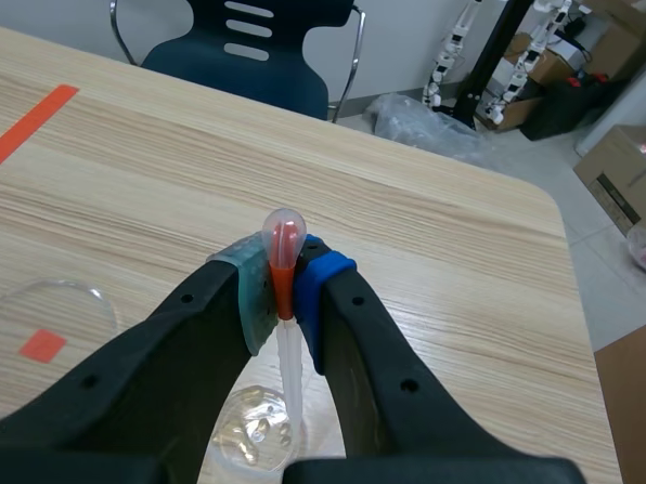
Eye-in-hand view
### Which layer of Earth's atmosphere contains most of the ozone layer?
The stratosphere contains most of the ozone layer.

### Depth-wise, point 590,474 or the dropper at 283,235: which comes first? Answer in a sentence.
Pretty sure it's the dropper at 283,235.

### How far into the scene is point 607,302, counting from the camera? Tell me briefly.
Maybe 1.375 meters.

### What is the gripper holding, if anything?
A plastic dropper

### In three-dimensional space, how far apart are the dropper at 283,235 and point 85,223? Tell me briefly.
Looks like 0.289 meters.

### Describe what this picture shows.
A black two-fingered gripper holds a clear and red dropper above a light wood-grain table with clear round dishes on it, with a dark chair, cardboard boxes and white robotic-looking arms in the background.

